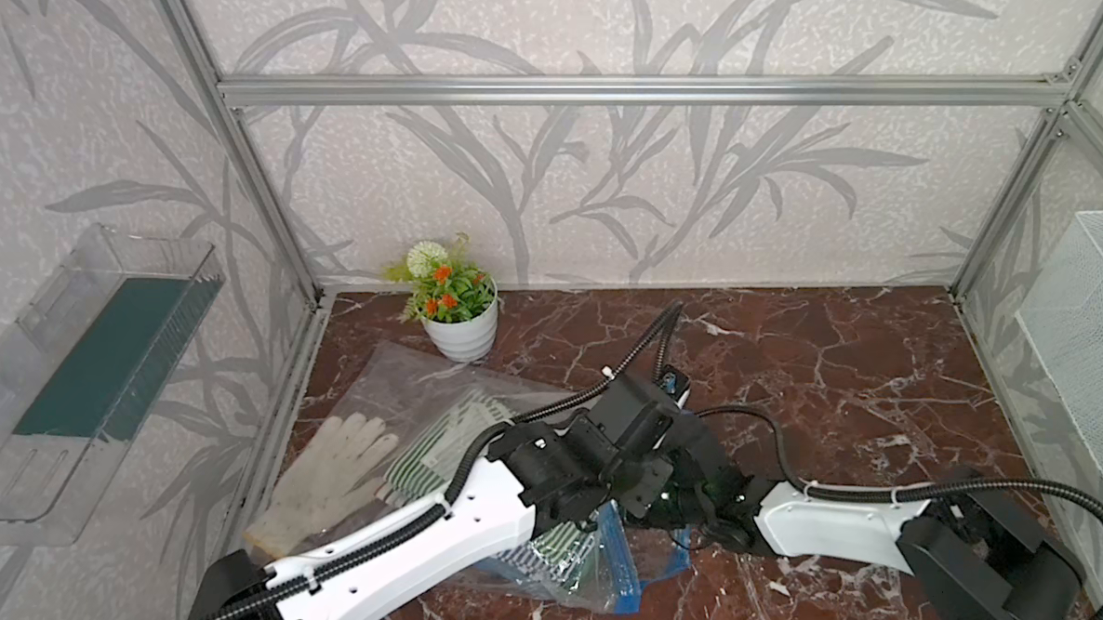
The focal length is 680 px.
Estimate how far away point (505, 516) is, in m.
0.500
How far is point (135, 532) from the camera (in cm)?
83.4
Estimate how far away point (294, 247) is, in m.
1.174
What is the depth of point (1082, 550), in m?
0.967
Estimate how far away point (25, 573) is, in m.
0.676
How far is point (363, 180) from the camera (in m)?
1.101
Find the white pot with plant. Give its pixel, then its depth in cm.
(454, 298), 100.4 cm
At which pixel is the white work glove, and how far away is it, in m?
(344, 449), 1.016 m
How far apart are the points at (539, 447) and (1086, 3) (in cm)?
92.4
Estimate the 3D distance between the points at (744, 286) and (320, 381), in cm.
75.0
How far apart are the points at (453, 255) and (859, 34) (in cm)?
66.2
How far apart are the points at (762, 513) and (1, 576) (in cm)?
72.5
